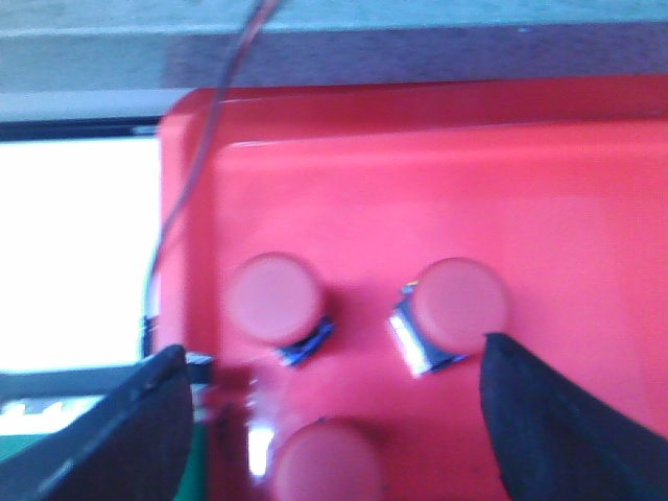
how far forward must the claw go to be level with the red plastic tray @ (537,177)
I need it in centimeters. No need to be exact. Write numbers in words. twenty centimetres
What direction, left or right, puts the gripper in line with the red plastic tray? right
